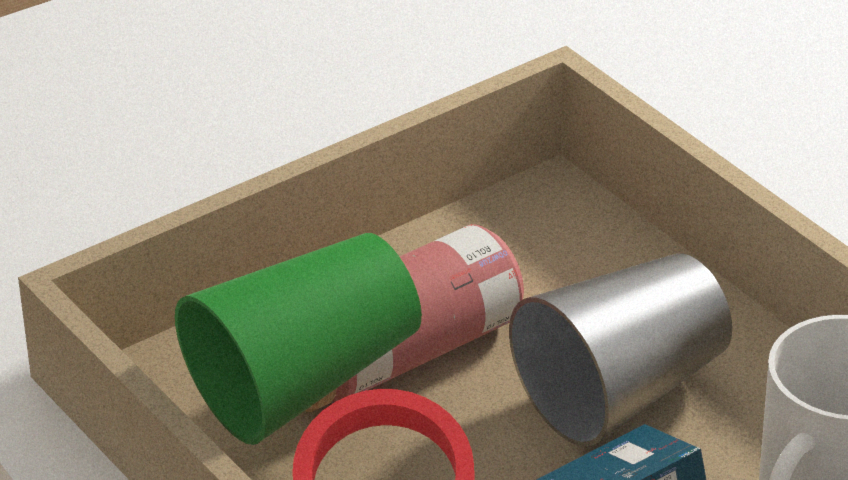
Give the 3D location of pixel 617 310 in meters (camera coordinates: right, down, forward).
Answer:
(0.108, 0.039, 1.552)

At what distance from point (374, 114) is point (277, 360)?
0.405 meters

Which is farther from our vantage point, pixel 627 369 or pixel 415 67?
pixel 415 67

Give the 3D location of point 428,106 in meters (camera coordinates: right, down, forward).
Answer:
(0.003, -0.083, 1.734)

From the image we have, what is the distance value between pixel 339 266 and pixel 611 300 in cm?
15.5

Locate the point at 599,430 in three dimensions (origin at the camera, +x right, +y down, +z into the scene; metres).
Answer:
(0.099, 0.108, 1.581)

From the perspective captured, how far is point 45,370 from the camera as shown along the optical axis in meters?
1.623

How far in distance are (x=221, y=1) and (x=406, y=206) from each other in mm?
297

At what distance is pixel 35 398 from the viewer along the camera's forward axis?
5.358 ft

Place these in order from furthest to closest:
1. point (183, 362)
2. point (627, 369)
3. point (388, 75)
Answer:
point (388, 75), point (183, 362), point (627, 369)

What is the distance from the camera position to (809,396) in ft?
5.020

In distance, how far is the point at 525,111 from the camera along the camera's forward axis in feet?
5.818

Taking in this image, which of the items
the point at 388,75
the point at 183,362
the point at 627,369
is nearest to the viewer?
the point at 627,369

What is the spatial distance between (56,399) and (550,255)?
1.054 feet

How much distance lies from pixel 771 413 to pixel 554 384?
0.177m

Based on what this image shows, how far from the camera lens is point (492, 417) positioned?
161.0 centimetres

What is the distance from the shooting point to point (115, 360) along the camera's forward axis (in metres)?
1.543

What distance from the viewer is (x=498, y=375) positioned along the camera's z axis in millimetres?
1639

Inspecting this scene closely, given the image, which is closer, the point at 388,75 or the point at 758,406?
the point at 758,406

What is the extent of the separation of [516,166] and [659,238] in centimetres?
11.2

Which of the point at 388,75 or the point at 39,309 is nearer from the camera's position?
the point at 39,309

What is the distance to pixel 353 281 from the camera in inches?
59.80

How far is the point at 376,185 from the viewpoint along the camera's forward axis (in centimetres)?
172.4
